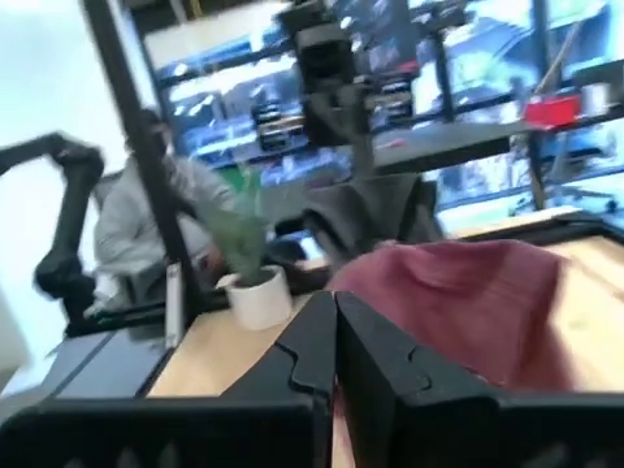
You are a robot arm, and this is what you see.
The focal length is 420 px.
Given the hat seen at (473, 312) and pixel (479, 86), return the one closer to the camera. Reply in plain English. Of the hat seen at (473, 312) and pixel (479, 86), the lower depth value goes to the hat seen at (473, 312).
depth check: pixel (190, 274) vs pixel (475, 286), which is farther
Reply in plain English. In this photo, of pixel (190, 274) and pixel (475, 286), the more distant one is pixel (190, 274).
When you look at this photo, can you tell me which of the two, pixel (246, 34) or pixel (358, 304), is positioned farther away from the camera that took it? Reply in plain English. From the camera's viewpoint, the farther of pixel (246, 34) and pixel (358, 304) is pixel (246, 34).
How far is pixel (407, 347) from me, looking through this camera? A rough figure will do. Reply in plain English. In camera coordinates, pixel (407, 347) has a depth of 72 mm.
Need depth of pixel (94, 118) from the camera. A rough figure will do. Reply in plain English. Seen from the camera, pixel (94, 118) lies at a depth of 3219 mm.
